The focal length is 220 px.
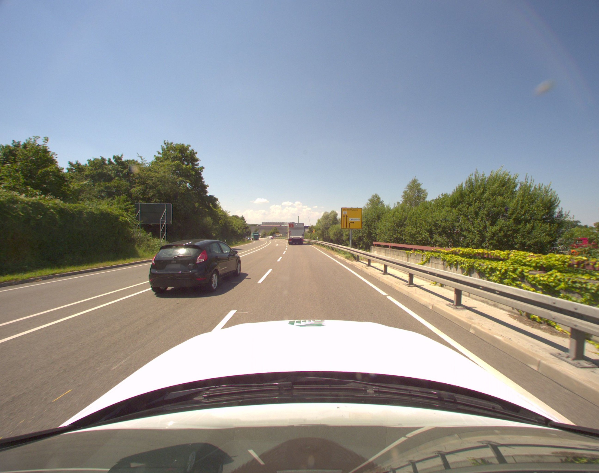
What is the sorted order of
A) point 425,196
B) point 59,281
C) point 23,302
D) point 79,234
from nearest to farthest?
point 23,302 < point 59,281 < point 79,234 < point 425,196

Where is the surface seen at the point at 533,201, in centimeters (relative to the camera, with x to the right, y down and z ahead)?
(1518, -221, 1483)

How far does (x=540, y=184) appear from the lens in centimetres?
1493

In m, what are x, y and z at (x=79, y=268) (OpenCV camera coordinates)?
(-9.90, 1.44, 9.88)

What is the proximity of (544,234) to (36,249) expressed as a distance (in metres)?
26.1

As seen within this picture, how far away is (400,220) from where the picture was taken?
26.5 metres

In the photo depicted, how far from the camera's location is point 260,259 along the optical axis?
14716 mm

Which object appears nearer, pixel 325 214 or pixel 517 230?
pixel 517 230

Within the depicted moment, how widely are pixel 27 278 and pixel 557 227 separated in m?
26.9

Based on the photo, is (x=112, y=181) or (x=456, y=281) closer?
(x=456, y=281)

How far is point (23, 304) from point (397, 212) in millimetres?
30422

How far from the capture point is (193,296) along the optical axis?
17.2 feet

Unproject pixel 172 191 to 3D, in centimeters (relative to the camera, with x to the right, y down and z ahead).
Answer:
(-1514, -494, 2585)

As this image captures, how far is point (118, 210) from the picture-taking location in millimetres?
14840

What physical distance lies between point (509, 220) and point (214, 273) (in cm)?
1710

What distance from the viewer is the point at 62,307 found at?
497cm

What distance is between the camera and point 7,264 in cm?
888

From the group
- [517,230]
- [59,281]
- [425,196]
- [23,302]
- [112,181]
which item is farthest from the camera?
[425,196]

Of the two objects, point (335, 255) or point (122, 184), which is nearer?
point (335, 255)

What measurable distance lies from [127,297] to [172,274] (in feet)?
6.61

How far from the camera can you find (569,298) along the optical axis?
343 cm

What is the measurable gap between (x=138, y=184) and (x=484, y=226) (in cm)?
3087

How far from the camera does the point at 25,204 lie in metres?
9.92
